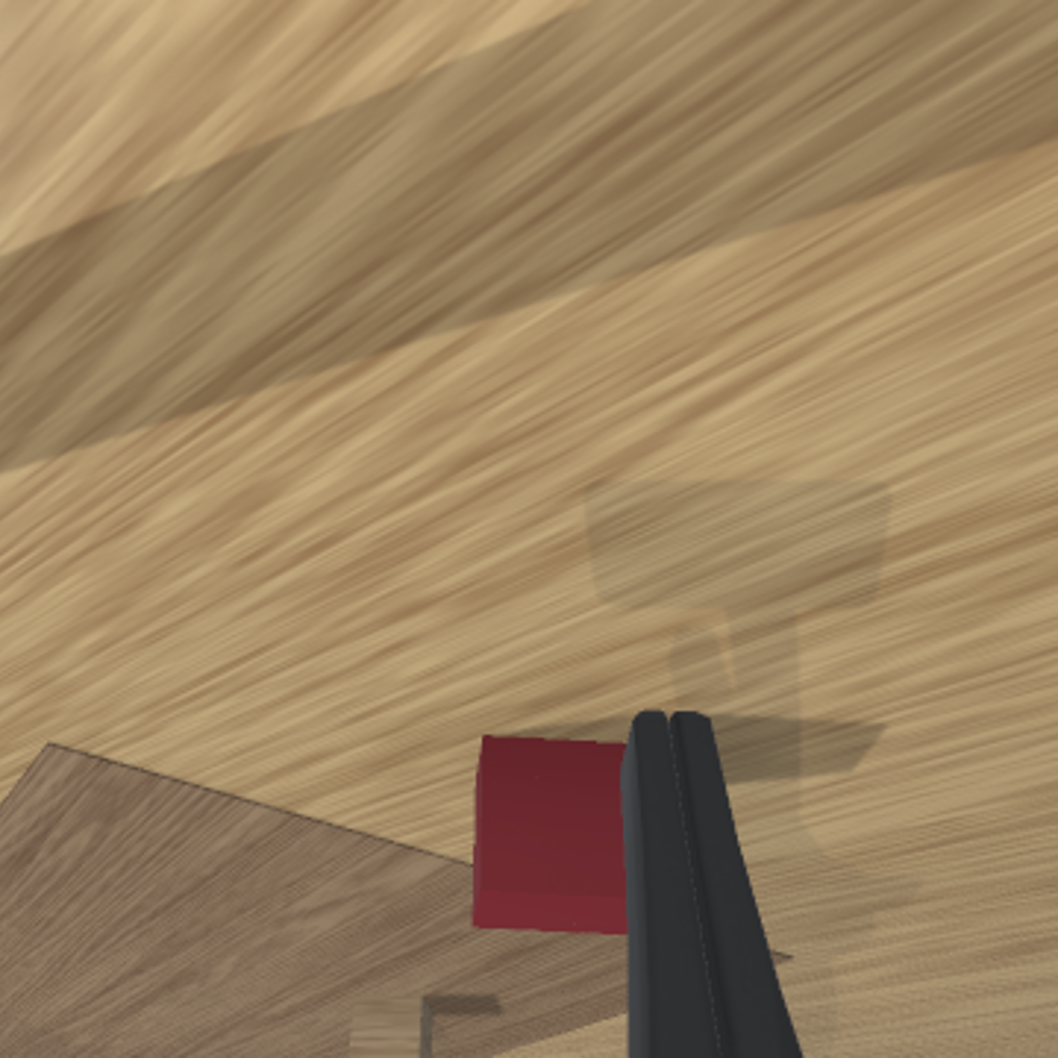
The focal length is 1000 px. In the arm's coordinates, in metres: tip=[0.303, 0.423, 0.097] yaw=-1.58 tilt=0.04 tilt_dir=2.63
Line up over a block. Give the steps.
Block: pixel (548, 836)
Spot straight below the gripper: (612, 271)
Offset right in the picture ≈ 0.000 m
Offset up in the picture ≈ -0.181 m
Picture right, in the arm's axes = (cos(yaw), sin(yaw)) = (cos(-1.58), sin(-1.58)) = (-0.009, -1.000)
Picture up, in the arm's axes = (-sin(yaw), cos(yaw)) = (1.000, -0.009)
Move = offset right × picture right + offset up × picture up = 0.000 × (-0.009, -1.000) + (-0.181) × (1.000, -0.009) = (-0.181, 0.002) m
New position = tip + move = (0.303, 0.423) + (-0.181, 0.002) = (0.122, 0.425) m
Distance to move = √((-0.181)² + 0.002²) = 0.181 m
Already lined up (within 0.02 m)? 0.181 ≥ 0.02, so no
